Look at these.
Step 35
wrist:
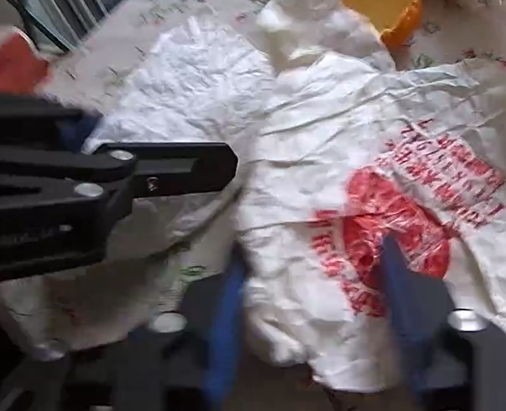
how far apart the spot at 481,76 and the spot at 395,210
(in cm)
8.0
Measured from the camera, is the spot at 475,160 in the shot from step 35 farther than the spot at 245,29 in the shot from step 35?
no
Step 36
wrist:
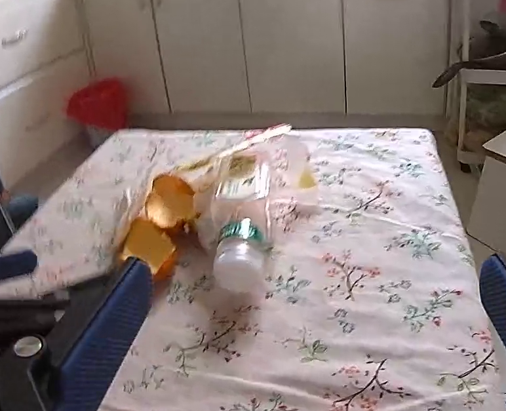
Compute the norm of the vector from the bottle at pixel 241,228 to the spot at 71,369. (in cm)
27.0
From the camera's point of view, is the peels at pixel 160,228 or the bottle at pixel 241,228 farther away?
peels
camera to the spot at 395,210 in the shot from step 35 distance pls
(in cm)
12.3
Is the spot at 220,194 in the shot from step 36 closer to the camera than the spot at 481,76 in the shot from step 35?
no
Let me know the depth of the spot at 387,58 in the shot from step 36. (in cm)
124.9
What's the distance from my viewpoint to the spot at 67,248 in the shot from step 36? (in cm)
42.0
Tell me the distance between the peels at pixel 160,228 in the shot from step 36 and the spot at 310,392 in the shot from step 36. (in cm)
22.0
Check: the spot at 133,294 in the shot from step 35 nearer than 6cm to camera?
no
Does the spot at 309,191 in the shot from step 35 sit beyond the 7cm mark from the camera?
yes
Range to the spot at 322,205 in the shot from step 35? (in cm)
12.2
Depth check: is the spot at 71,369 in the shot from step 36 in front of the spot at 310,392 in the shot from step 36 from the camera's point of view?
yes
